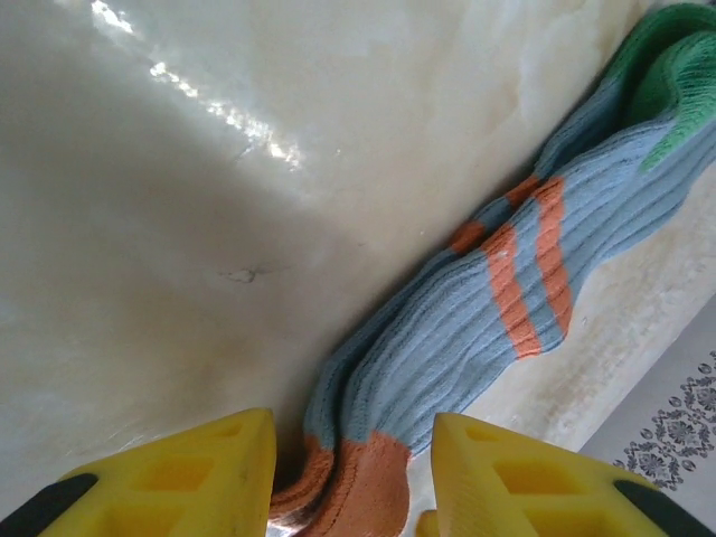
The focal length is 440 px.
[INFO] the sock at (470, 324) depth: 13.4 centimeters
[INFO] which nearer the spot at pixel (501, 228) vs the spot at pixel (323, 48): the spot at pixel (323, 48)
[INFO] distance from camera to the spot at pixel (632, 66): 11.9 centimeters
[INFO] depth of the spot at pixel (126, 197): 6.3 centimeters
[INFO] spatial distance the spot at pixel (247, 436) to the sock at (470, 324): 8.0 centimeters
